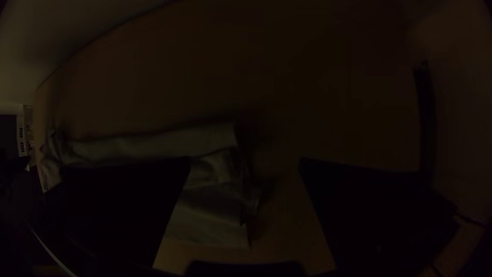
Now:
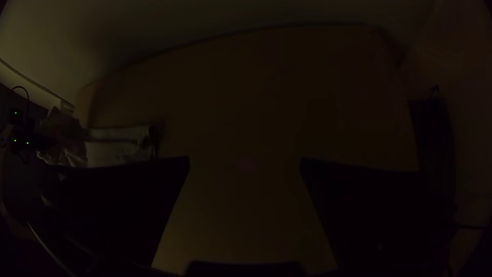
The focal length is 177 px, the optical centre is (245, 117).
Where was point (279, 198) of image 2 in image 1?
[256, 231]
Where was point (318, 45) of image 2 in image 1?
[310, 15]
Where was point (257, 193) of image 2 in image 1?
[229, 227]
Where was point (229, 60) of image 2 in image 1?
[176, 42]
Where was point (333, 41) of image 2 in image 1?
[332, 10]
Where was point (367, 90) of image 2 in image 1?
[376, 88]
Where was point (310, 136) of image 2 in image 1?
[296, 160]
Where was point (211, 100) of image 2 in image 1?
[155, 107]
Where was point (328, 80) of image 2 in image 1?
[325, 73]
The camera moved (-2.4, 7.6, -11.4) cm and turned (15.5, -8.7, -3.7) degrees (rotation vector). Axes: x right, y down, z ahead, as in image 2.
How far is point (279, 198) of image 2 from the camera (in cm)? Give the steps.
Match in image 1: (256, 231)
Lens distortion: too large to triangulate
Depth by eye ≈ 26.9 cm
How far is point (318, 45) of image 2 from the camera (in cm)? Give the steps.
Match in image 1: (310, 15)
Lens distortion: too large to triangulate
Depth by eye ≈ 33.8 cm
